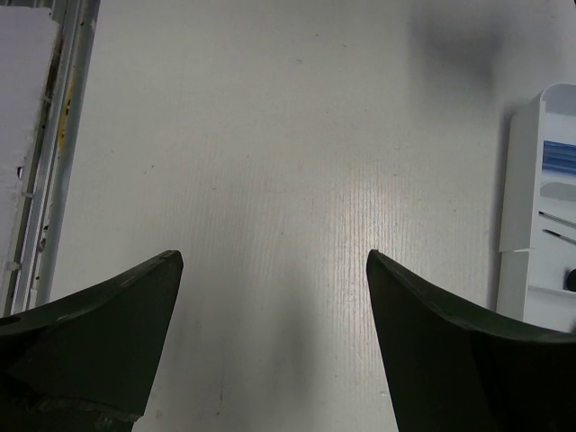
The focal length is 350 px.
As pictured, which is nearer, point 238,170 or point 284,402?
point 284,402

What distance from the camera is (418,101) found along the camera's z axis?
0.318 meters

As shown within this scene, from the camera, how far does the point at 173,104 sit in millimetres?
326

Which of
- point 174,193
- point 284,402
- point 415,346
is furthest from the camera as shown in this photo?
point 174,193

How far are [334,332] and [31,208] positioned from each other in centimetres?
29.0

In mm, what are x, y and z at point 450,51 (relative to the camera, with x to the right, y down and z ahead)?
(151, -158, 325)

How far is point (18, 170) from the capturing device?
31.6cm

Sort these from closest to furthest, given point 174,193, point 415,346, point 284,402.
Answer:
point 415,346
point 284,402
point 174,193

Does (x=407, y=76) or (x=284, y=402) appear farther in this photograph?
(x=407, y=76)

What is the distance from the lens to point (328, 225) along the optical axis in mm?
302

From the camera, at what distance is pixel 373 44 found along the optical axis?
0.329 metres

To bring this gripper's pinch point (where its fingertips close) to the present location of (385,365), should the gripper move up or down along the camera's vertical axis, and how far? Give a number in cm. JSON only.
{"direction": "down", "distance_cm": 3.5}

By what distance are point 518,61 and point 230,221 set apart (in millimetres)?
301

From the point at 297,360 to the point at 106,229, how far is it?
0.653 ft

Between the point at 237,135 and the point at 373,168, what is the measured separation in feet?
0.412

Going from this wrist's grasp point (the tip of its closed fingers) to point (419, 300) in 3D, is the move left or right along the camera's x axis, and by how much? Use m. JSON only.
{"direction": "right", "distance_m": 0.041}

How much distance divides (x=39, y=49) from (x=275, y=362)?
14.47 inches

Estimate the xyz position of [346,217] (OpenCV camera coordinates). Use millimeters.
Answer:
(49, -3, 302)

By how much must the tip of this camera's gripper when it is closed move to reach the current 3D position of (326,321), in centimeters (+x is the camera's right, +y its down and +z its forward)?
(3.7, 6.6, 13.9)

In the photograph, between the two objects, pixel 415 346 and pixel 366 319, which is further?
pixel 366 319

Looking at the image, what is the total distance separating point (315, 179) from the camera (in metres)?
0.309

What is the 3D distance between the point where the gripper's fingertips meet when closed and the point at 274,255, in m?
0.150

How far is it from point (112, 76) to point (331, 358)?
326 mm

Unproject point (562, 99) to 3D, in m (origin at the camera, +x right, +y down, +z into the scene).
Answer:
(0.226, -0.101, 0.288)

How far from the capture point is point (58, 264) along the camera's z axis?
12.00 inches

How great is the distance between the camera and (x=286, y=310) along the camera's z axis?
0.954 ft

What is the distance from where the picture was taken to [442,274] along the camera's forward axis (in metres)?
0.291
